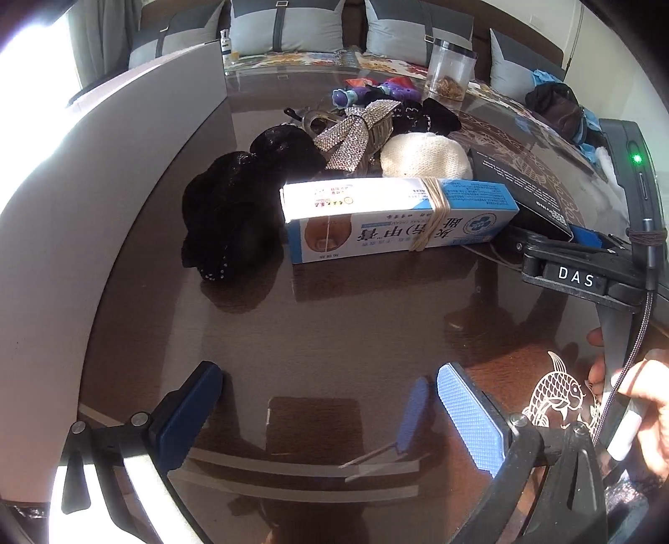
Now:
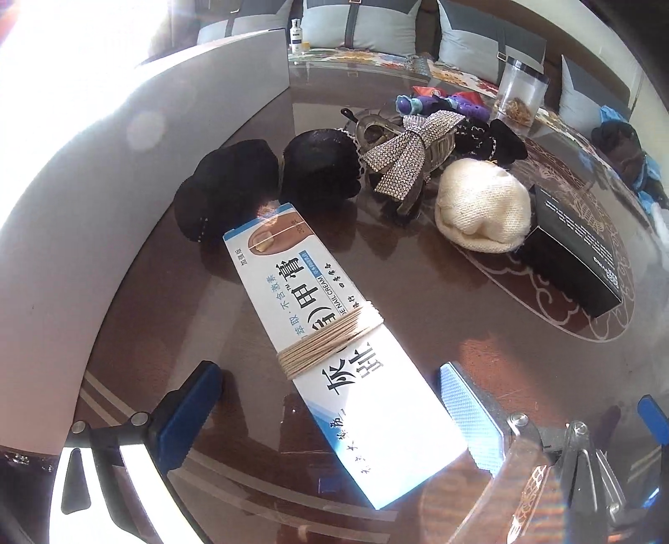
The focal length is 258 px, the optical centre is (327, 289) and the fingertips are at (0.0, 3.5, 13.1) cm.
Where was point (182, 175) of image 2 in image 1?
[141, 194]
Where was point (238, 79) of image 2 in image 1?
[181, 95]
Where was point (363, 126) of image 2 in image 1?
[309, 120]
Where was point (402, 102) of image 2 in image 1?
[338, 96]
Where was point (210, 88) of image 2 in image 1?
[153, 108]
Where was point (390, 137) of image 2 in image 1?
[335, 124]
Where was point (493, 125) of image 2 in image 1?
[425, 104]
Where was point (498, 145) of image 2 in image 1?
[433, 121]
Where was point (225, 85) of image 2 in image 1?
[171, 103]
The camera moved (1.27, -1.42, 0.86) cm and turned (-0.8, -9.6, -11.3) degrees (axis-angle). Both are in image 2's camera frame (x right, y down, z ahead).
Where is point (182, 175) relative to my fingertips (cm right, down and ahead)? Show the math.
Same point in image 1: (141, 194)
Lens distortion: too large to triangulate
Depth ≈ 17.0 cm
Right of the camera ≈ -11.7 cm
Down from the camera ≈ -9.2 cm
From the fingertips = (right, down, depth) - fingertips = (-11.7, -9.2, 17.0) - (0.0, 3.5, 13.1) = (-11.7, -12.7, 3.9) cm
Between the fingers? no
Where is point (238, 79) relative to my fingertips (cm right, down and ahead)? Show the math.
Same point in image 1: (181, 95)
Lens distortion: too large to triangulate
Depth ≈ 18.3 cm
Right of the camera ≈ -8.9 cm
Down from the camera ≈ -21.1 cm
From the fingertips = (right, down, depth) - fingertips = (-8.9, -21.1, 18.3) - (0.0, 3.5, 13.1) = (-8.9, -24.6, 5.2) cm
Between the fingers? no
